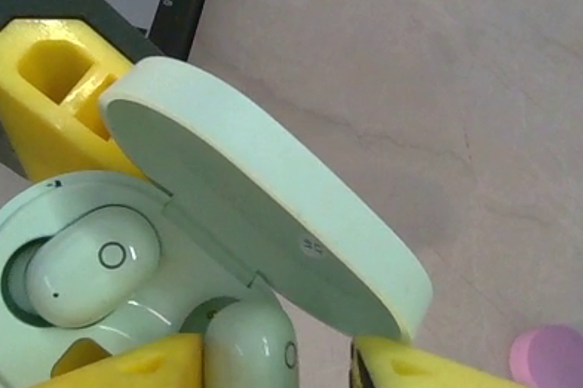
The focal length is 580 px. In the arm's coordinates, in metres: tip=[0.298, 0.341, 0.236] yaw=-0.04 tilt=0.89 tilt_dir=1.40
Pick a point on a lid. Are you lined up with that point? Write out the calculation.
Lid: pixel (252, 196)
Spot straight below the gripper: (276, 366)
Gap right in the picture ≈ -0.007 m
Gap up in the picture ≈ 0.020 m
Picture right, in the arm's axes = (cos(yaw), sin(yaw)) = (cos(-0.04), sin(-0.04)) = (0.999, -0.040)
Picture up, in the arm's axes = (-sin(yaw), cos(yaw)) = (0.040, 0.999)
Move = gap right · picture right + gap up · picture up = -0.007 · (0.999, -0.040) + 0.020 · (0.040, 0.999) = (-0.006, 0.020) m
Goal = tip + move = (0.298, 0.341) + (-0.006, 0.020) = (0.292, 0.361) m
Length of the move = √((-0.006)² + 0.020²) = 0.021 m
Lined up (within 0.02 m)? 0.021 ≥ 0.02, so no
